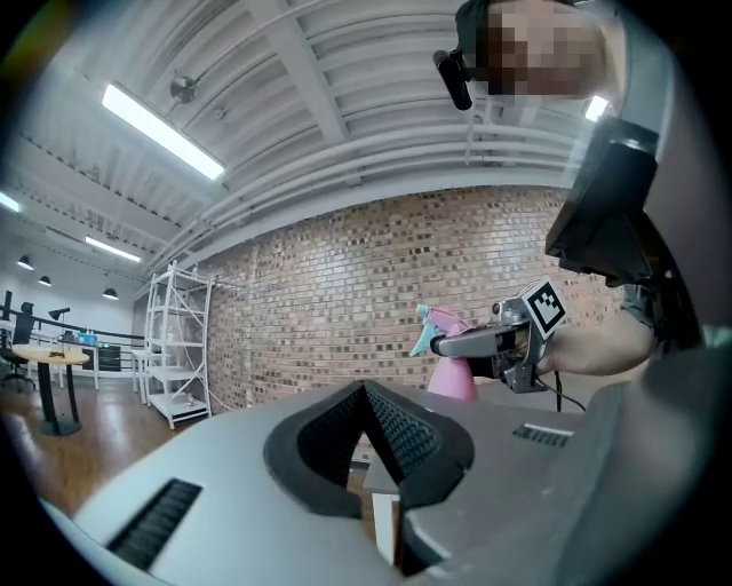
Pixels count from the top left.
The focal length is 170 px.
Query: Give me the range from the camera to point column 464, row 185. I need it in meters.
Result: approximately 1.39 m
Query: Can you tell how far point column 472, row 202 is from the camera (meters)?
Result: approximately 1.34 m
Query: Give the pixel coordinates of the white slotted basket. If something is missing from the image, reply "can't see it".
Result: can't see it
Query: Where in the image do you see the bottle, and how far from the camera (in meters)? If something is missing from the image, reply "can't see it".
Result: column 454, row 374, 0.19 m
